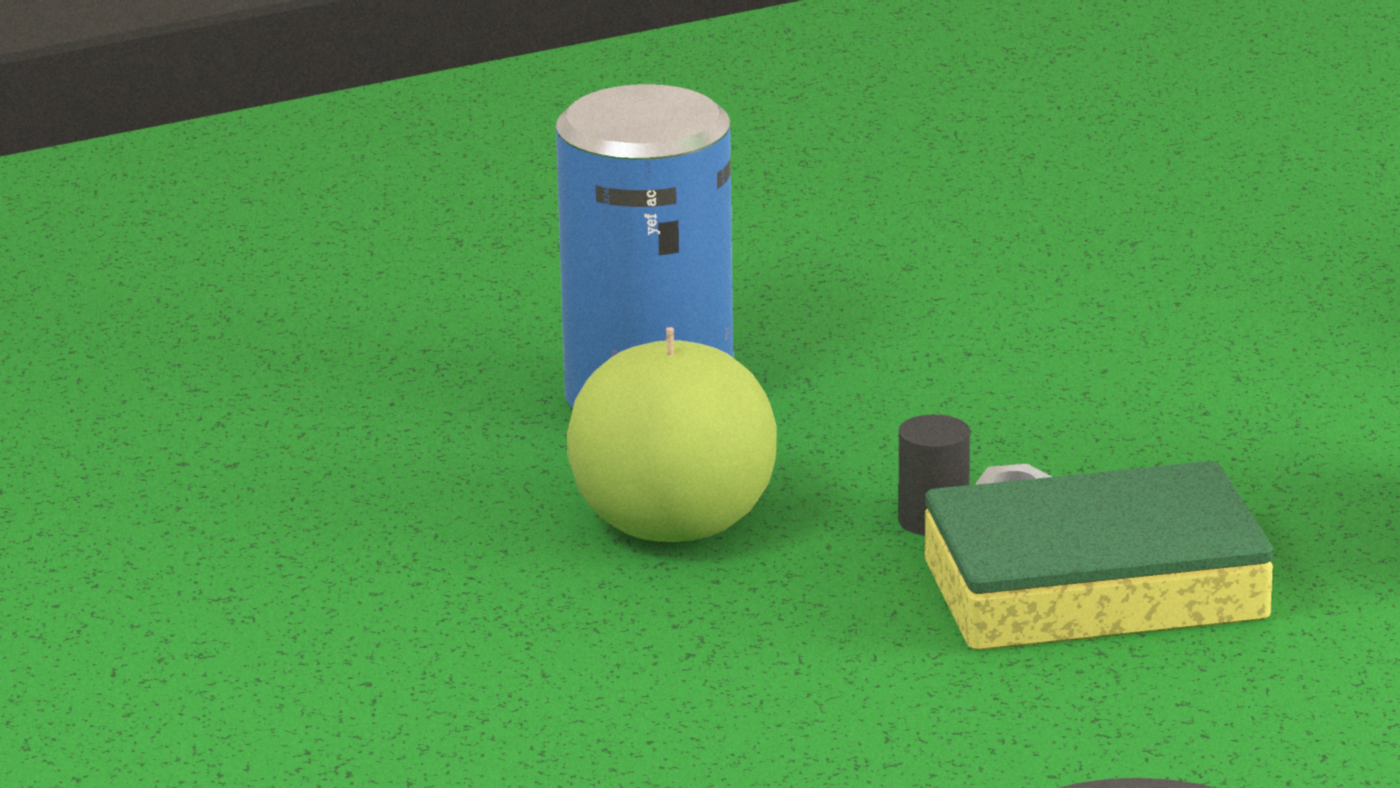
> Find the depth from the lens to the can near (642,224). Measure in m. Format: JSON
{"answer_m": 1.69}
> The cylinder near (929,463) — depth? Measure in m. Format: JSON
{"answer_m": 1.64}
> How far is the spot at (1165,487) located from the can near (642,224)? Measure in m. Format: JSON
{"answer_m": 0.22}
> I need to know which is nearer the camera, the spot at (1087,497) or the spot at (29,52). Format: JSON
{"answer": "spot at (1087,497)"}
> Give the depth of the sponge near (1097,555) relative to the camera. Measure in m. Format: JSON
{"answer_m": 1.58}
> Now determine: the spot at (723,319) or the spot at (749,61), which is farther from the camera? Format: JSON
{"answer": "spot at (749,61)"}
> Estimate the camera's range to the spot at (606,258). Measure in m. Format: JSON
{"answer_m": 1.70}
